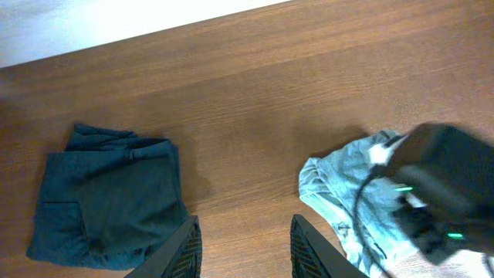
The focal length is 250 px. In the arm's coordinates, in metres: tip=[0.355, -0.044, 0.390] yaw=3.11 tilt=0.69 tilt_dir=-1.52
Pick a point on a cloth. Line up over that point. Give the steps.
Cloth: pixel (110, 209)
Going straight down, the gripper lands at: (260, 203)
Offset right in the picture ≈ -0.254 m
Offset up in the picture ≈ -0.013 m
Picture right, in the arm's axes = (cos(yaw), sin(yaw)) = (cos(3.11), sin(3.11)) = (-1.000, 0.032)
Picture up, in the arm's axes = (-sin(yaw), cos(yaw)) = (-0.032, -1.000)
Move = offset right * picture right + offset up * picture up = -0.254 * (-1.000, 0.032) + (-0.013) * (-0.032, -1.000) = (0.254, 0.005) m
New position = tip + move = (0.355, -0.044) + (0.254, 0.005) = (0.609, -0.039) m
Distance to move = sqrt(0.254^2 + 0.005^2) = 0.254 m
Lined up already (within 0.02 m)? 0.254 >= 0.02, so no
